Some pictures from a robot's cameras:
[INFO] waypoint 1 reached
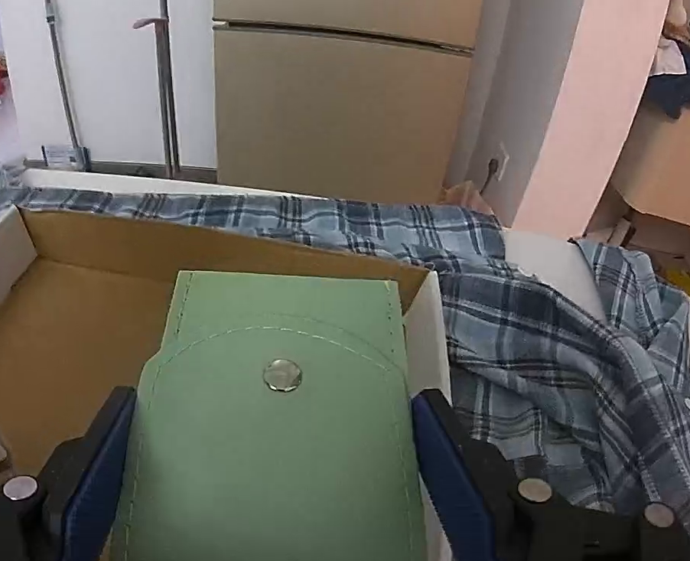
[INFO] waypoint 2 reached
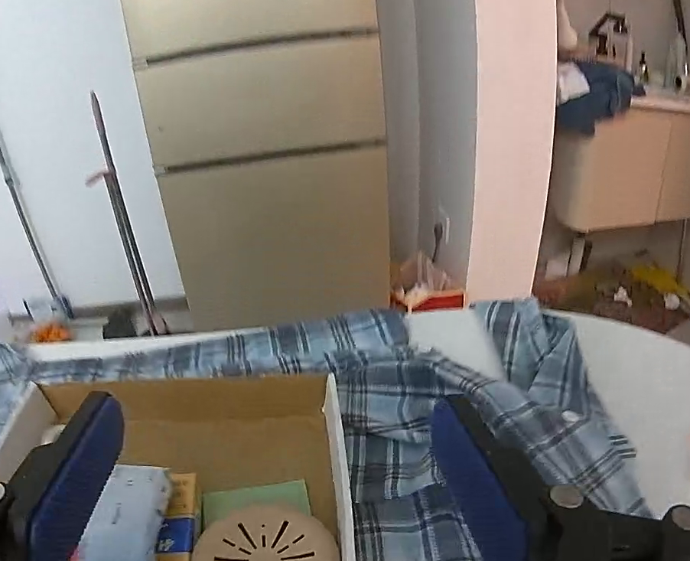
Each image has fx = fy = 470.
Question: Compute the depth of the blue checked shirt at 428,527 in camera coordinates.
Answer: 262 millimeters.

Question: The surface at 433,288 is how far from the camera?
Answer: 1433 millimeters.

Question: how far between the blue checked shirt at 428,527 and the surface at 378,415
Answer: 103 millimeters.

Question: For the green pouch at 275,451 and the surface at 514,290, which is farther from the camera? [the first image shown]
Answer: The surface at 514,290.

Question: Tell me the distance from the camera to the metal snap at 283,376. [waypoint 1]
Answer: 117 millimeters.

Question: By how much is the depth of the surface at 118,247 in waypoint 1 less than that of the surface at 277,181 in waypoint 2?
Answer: 782 millimeters.

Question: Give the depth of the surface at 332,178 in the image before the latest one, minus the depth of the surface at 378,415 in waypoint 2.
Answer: 712 millimeters.

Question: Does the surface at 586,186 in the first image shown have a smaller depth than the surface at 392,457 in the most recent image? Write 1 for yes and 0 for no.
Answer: 0

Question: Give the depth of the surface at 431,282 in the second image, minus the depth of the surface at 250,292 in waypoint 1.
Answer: 1318 millimeters.

